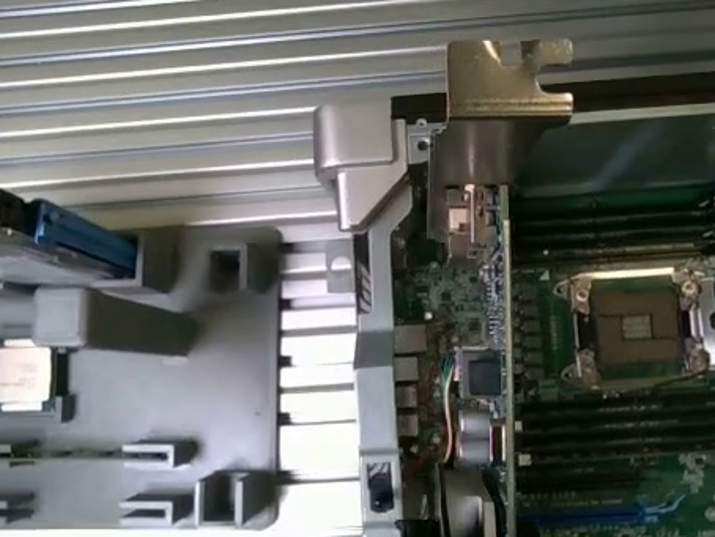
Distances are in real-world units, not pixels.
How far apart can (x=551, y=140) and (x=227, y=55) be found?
28.3cm

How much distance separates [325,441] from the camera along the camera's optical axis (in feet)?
1.386

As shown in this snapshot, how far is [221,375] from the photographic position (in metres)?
0.435

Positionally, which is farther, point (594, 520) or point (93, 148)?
point (93, 148)

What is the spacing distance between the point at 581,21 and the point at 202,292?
0.339 metres

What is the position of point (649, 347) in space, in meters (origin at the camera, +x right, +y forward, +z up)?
(0.188, 0.382, -0.051)

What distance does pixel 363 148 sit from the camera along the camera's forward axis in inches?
10.83

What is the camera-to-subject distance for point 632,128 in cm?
28.1

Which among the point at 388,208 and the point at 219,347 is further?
the point at 219,347

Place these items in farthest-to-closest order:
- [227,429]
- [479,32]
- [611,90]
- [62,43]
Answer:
[62,43], [479,32], [227,429], [611,90]

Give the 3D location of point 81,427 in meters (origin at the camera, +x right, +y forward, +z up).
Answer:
(-0.190, 0.437, -0.110)

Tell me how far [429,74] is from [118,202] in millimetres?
246

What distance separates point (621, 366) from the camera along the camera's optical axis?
38.4 centimetres

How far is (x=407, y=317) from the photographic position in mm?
407

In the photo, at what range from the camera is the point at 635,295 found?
1.278 ft

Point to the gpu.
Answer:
(500, 296)

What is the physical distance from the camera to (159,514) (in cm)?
39.8

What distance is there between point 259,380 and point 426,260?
0.141 meters
